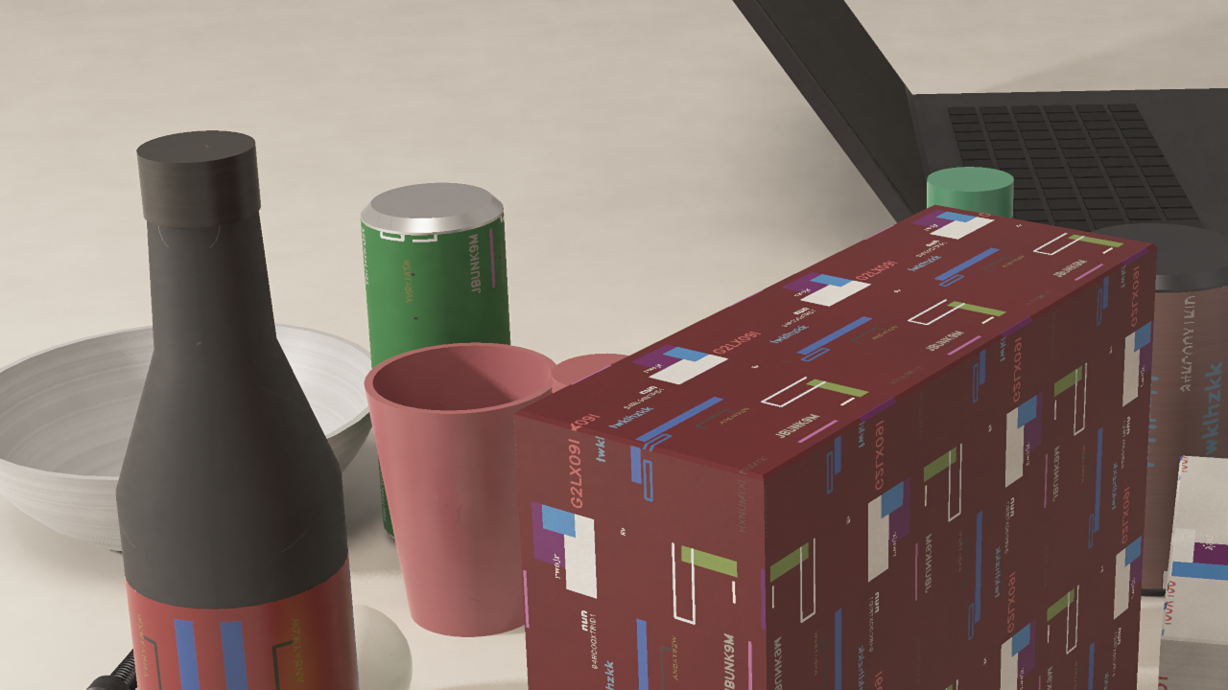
How far from the cup at (456,478) is the bottle at (226,453)? Measure in inches.
=> 8.4 inches
Is the gap between the camera and the spot at pixel (948,167) smaller than 30 inches? Write 1 for yes and 0 for no.
=> 0
Estimate depth: the spot at pixel (119,421). Measure in inches.
=> 39.7 inches
